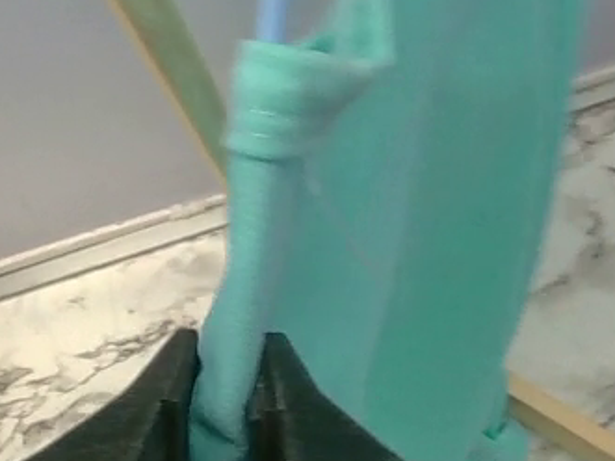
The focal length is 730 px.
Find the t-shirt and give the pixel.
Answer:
(461, 84)

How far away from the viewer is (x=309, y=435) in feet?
0.297

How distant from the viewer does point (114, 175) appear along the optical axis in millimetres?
584

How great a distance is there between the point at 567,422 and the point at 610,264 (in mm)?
140

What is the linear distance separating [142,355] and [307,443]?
504 mm

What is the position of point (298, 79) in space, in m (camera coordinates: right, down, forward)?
(-0.002, -0.024, 0.118)

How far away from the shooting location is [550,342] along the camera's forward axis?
51.6 cm

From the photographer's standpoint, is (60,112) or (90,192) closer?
(60,112)

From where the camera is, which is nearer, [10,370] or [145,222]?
[10,370]

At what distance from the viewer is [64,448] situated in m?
0.085

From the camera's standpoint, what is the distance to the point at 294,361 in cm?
12.4

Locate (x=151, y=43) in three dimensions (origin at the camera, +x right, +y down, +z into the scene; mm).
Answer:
(-72, -85, 333)

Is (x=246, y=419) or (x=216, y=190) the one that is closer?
(x=246, y=419)

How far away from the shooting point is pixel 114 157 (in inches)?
22.28

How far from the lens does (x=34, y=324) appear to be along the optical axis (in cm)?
60.0

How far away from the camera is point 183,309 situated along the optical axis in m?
0.581

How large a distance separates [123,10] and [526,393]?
0.325m

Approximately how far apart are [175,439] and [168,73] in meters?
0.281
